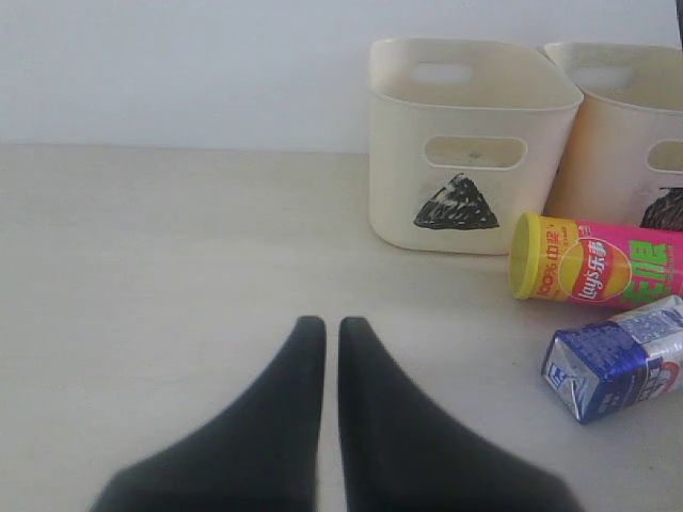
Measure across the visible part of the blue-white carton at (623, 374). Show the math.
True span ≈ 5.3 cm
Opposite edges: (607, 320), (633, 404)
Span in the image = √((633 − 607)² + (404 − 320)²) = 88 px
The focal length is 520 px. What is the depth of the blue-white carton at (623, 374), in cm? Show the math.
Depth = focal length × true span ÷ span in the image = 520 × 5.3 ÷ 88 = 31.3 cm
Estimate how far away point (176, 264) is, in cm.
47.0
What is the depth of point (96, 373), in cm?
36.2
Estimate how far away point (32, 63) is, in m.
0.631
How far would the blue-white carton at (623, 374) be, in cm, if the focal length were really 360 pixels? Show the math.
Depth = focal length × true span ÷ span in the image = 360 × 5.3 ÷ 88 = 21.7 cm
